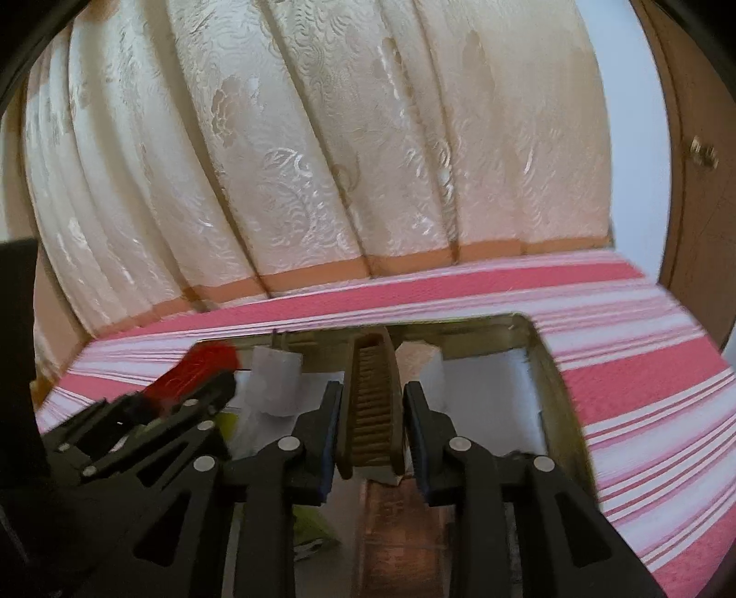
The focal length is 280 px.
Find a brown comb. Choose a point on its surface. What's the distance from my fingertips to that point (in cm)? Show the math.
Where the fingertips would meet: at (373, 395), depth ≈ 12.9 cm
Brown comb: at (371, 412), depth ≈ 10.9 cm
Forward = object depth − fingertip depth = 10.9 − 12.9 = -2.0 cm
Right of the fingertips ≈ -0.1 cm
Down from the fingertips ≈ 0.1 cm
Distance = √(forward² + right² + down²) = √((-2.0)² + (-0.1)² + 0.1²) = 2.0 cm
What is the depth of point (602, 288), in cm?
24.7
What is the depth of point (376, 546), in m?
0.100
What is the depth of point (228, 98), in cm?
22.5
